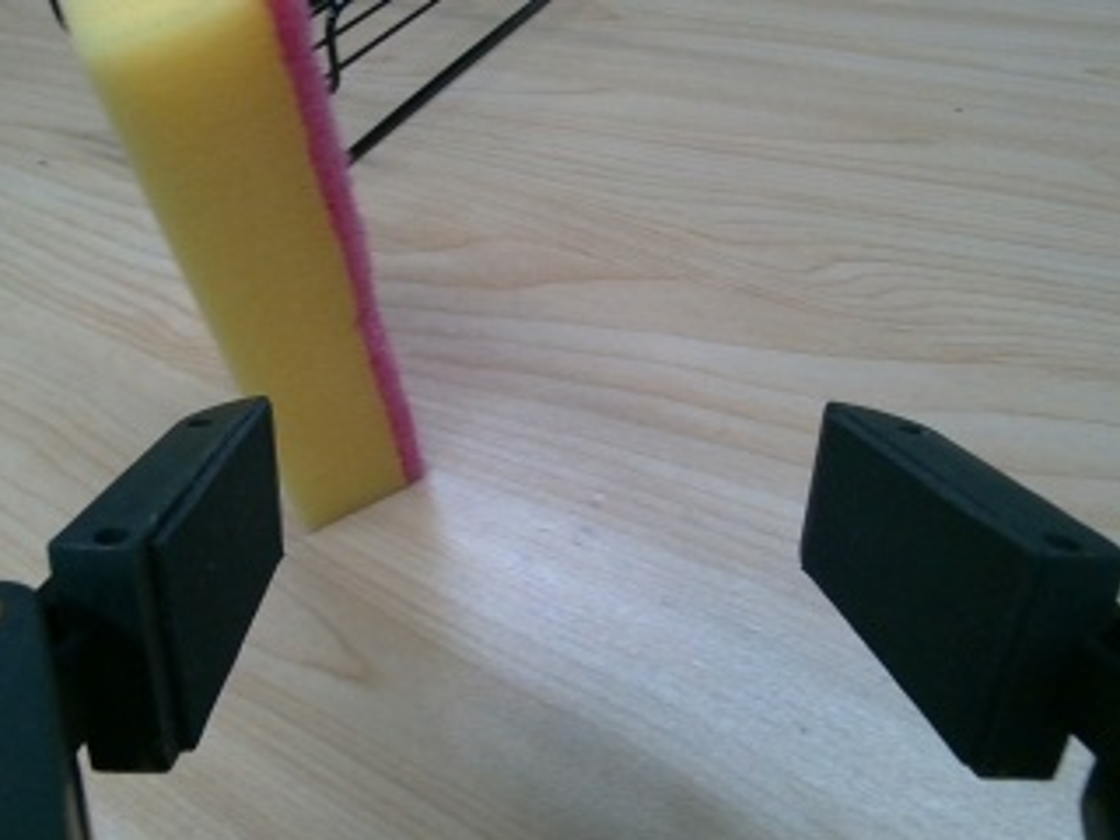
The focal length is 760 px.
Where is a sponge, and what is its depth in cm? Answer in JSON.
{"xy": [201, 68], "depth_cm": 9.8}
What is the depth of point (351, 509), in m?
0.17
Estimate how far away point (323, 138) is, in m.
0.11
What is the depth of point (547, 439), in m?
0.18
